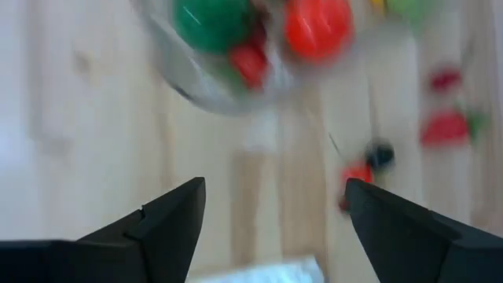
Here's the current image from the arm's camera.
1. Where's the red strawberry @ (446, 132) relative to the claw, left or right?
right
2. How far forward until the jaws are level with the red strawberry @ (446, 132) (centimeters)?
10.5 centimeters
